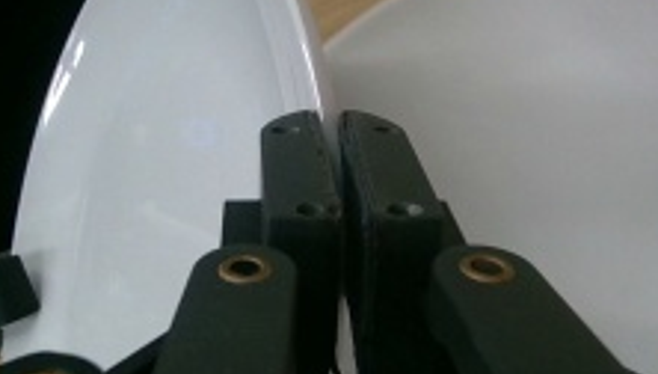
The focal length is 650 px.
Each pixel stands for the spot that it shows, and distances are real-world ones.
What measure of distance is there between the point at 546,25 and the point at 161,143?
0.399ft

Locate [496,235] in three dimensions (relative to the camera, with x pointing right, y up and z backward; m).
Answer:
(0.041, -0.012, -0.164)

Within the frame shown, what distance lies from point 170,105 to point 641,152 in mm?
135

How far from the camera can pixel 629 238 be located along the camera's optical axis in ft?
0.454

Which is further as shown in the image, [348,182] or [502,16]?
[502,16]

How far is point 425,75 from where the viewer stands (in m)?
0.185

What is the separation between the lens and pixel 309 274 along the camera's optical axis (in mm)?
78

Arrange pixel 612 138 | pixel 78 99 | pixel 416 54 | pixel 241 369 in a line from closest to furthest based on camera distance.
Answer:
pixel 241 369
pixel 612 138
pixel 416 54
pixel 78 99

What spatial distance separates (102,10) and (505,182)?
149mm

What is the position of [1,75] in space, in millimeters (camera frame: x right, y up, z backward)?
(-556, 187, -1037)

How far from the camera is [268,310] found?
0.064 meters

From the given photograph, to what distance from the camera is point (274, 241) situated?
0.077 meters

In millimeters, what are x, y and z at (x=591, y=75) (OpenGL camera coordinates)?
(57, 25, -145)

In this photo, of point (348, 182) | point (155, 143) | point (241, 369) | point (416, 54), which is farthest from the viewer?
point (155, 143)

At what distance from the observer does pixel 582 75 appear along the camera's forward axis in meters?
0.147

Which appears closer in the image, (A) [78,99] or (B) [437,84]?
(B) [437,84]

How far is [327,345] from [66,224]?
0.182 meters

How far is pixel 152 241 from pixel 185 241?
1.8 cm

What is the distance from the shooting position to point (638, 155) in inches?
5.40

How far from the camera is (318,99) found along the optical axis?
4.37 inches

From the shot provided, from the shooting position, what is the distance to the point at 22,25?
1033mm

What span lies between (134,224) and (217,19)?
0.248ft

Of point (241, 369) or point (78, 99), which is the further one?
point (78, 99)
